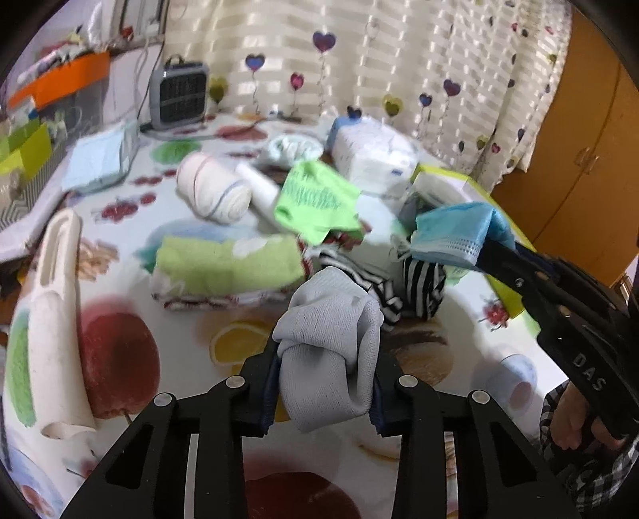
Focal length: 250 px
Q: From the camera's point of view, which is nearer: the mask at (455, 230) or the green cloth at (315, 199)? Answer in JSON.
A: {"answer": "mask"}
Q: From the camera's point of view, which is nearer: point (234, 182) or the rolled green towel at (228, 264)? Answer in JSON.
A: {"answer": "rolled green towel at (228, 264)"}
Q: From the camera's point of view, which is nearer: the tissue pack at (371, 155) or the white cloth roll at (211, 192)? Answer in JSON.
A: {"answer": "white cloth roll"}
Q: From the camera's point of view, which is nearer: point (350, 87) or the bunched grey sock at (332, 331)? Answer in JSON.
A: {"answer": "bunched grey sock at (332, 331)"}
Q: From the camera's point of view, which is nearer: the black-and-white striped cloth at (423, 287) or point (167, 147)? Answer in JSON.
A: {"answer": "black-and-white striped cloth at (423, 287)"}
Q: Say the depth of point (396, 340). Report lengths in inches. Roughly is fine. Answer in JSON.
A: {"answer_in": 7}
